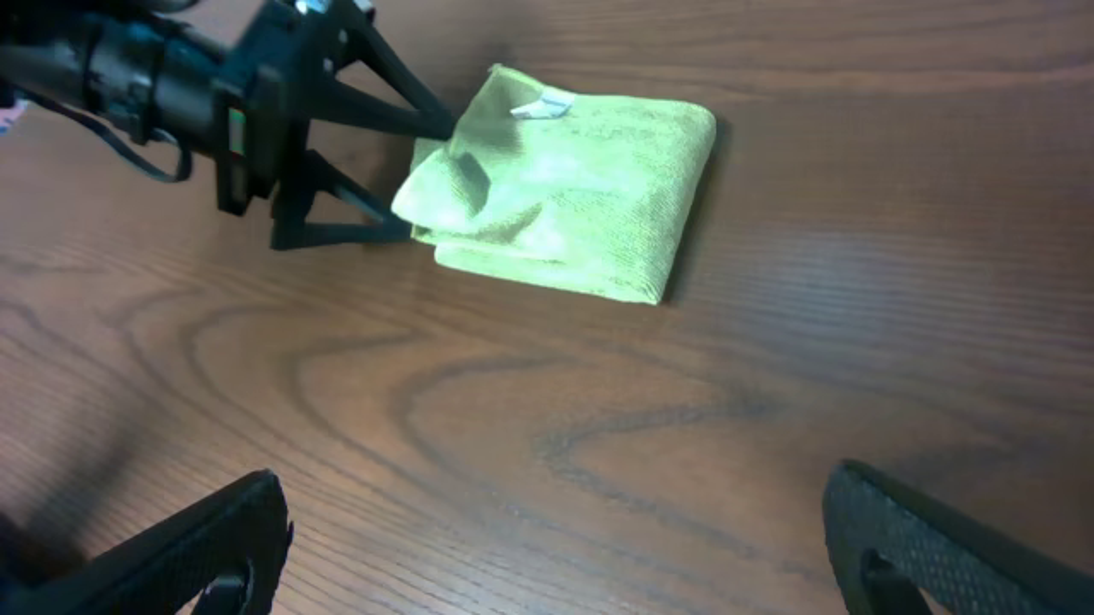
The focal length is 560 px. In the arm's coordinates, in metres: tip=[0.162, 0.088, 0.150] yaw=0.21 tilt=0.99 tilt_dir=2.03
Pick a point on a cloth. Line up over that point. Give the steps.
Cloth: at (544, 202)
Where the gripper would land: (678, 574)
Offset right in the picture ≈ -0.039 m
Offset up in the picture ≈ 0.162 m
Picture right, in the arm's axes = (cos(yaw), sin(yaw)) = (cos(0.21), sin(0.21)) = (0.978, 0.208)
Picture up, in the arm's axes = (-sin(yaw), cos(yaw)) = (-0.208, 0.978)
Move = offset right * picture right + offset up * picture up = -0.039 * (0.978, 0.208) + 0.162 * (-0.208, 0.978) = (-0.072, 0.150) m
Target = tip + move = (0.162, 0.088) + (-0.072, 0.150) = (0.090, 0.238) m
Distance to move = sqrt((-0.072)^2 + 0.150^2) = 0.166 m
Lined up to begin with (within 0.02 m)? 0.166 >= 0.02, so no
